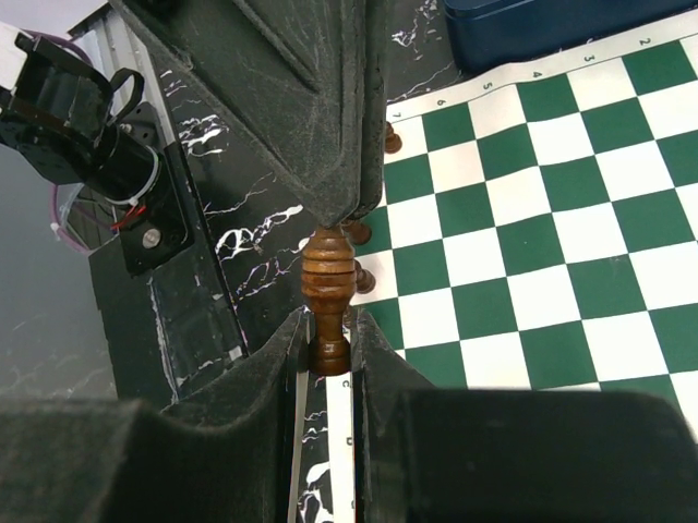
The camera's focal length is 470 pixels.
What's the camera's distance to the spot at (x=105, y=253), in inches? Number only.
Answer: 17.9
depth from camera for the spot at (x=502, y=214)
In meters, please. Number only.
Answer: 0.324
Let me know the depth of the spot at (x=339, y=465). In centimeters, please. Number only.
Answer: 30.3
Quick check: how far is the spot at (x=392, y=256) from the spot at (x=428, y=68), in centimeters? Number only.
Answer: 17.0
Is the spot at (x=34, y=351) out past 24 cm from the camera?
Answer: yes
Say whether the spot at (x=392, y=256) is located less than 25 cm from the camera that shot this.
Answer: no
